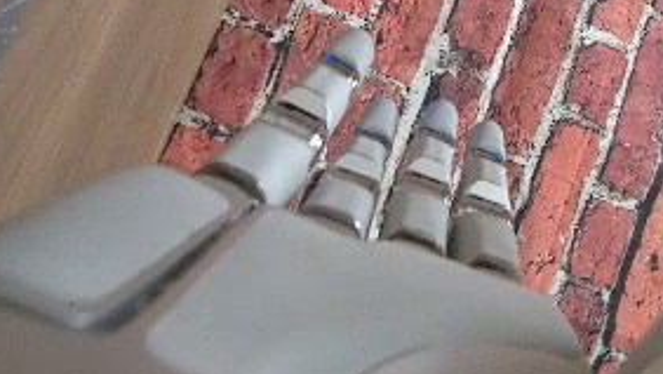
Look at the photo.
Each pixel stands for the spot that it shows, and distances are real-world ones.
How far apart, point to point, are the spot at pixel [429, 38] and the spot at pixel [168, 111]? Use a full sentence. The spot at pixel [429, 38] and the spot at pixel [168, 111] are 24.6 cm apart.
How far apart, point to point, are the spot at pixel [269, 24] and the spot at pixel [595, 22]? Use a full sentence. The spot at pixel [269, 24] and the spot at pixel [595, 22] are 34.1 cm apart.
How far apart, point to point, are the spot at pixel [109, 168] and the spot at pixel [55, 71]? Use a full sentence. The spot at pixel [109, 168] and the spot at pixel [55, 71] are 12.9 cm apart.
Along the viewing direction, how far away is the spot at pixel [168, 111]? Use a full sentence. From where the picture was taken, the spot at pixel [168, 111] is about 50.8 cm away.
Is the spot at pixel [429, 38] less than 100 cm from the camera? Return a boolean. True
